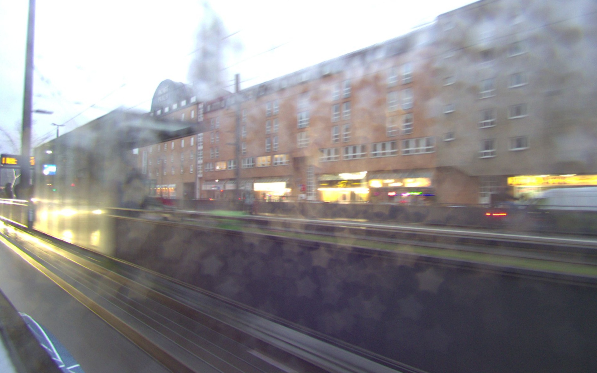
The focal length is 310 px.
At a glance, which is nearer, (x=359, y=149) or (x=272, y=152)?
(x=359, y=149)

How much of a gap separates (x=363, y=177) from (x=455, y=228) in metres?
26.1

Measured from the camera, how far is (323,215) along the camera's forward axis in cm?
1661

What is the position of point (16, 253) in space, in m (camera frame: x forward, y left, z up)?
(7.52, 6.73, -1.61)

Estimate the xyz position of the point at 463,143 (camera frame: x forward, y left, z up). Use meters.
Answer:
(29.65, -16.23, 3.91)

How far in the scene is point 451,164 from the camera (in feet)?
99.3

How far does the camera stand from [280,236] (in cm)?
1196

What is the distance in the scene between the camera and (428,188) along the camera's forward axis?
32003 mm

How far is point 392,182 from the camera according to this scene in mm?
34515

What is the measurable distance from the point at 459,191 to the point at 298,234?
968 inches

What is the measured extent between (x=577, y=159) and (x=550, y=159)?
1650mm

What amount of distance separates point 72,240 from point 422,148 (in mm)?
32426

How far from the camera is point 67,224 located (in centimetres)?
743

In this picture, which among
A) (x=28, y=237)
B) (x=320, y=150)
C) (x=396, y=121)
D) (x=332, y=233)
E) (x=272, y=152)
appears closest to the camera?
(x=28, y=237)

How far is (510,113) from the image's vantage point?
27256mm

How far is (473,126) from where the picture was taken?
29.2m

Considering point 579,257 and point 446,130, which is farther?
point 446,130

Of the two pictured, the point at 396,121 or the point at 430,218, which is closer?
the point at 430,218

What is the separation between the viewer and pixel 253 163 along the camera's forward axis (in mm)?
55508

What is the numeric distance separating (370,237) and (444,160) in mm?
23061

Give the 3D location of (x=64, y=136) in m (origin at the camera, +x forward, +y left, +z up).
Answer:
(7.80, 5.76, 1.19)

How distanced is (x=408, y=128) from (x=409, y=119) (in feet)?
3.38

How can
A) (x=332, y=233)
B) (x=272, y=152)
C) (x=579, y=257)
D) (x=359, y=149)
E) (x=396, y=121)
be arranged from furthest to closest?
1. (x=272, y=152)
2. (x=359, y=149)
3. (x=396, y=121)
4. (x=332, y=233)
5. (x=579, y=257)
